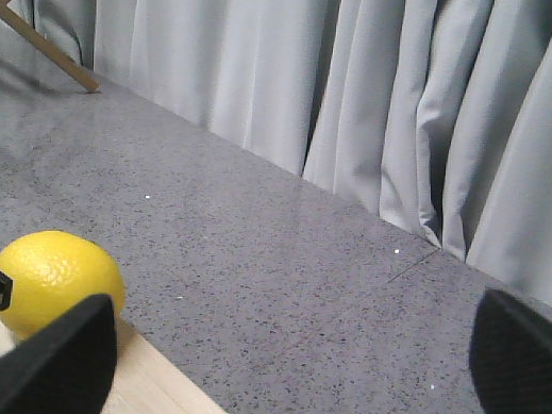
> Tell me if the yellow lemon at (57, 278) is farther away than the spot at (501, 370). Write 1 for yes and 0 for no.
1
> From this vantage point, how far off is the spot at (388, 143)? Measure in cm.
56.3 cm.
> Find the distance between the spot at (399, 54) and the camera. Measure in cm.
51.7 cm.
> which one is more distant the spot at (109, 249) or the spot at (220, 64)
The spot at (220, 64).
